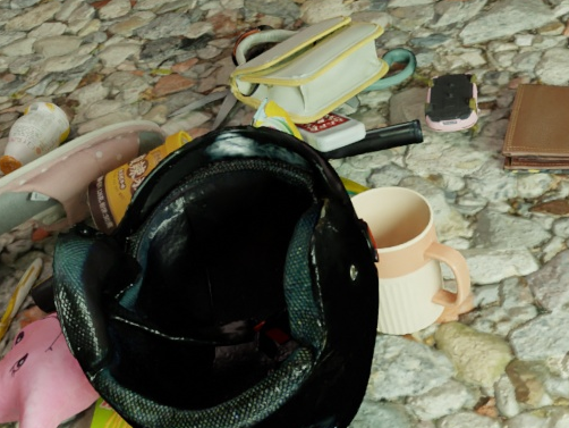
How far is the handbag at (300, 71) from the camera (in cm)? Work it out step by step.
Edges: (244, 103), (381, 25)
Physical span across the view: about 18.0 cm
Span in the image = sqrt((381 - 244)^2 + (103 - 25)^2) = 158 px
Focal length: about 1040 px
Distance = focal length * physical span / span in the image = 1040 * 18.0 / 158 = 118.5 cm
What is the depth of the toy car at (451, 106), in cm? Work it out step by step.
Edges: (451, 74), (451, 132)
Physical span across the view: about 6.3 cm
Span in the image = 132 - 74 = 58 px
Distance = focal length * physical span / span in the image = 1040 * 6.3 / 58 = 113.0 cm
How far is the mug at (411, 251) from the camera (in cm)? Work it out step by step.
Edges: (388, 186), (417, 331)
Physical span across the view: about 12.8 cm
Span in the image = sqrt((417 - 388)^2 + (331 - 186)^2) = 148 px
Distance = focal length * physical span / span in the image = 1040 * 12.8 / 148 = 89.9 cm
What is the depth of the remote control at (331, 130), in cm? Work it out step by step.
Edges: (304, 140), (359, 121)
Physical span across the view: about 6.4 cm
Span in the image = sqrt((359 - 304)^2 + (140 - 121)^2) = 58 px
Distance = focal length * physical span / span in the image = 1040 * 6.4 / 58 = 114.8 cm
